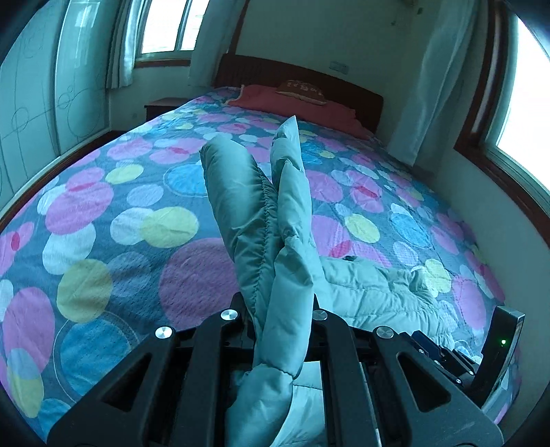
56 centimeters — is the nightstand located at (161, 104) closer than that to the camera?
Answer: No.
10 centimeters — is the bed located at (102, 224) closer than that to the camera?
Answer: No.
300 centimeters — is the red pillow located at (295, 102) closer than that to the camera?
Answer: Yes.
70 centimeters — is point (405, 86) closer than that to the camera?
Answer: No.
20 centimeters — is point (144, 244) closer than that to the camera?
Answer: No.
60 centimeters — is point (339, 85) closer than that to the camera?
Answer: No.
